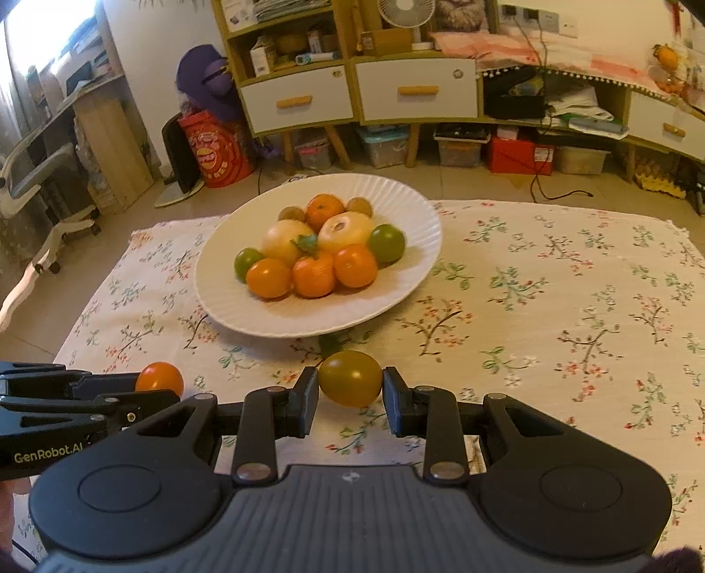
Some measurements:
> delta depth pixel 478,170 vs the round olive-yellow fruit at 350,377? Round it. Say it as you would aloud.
eighty-six centimetres
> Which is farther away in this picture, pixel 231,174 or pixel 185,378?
pixel 231,174
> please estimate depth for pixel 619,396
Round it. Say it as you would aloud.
sixteen centimetres
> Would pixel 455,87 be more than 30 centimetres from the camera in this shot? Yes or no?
yes
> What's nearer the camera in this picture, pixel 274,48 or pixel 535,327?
pixel 535,327
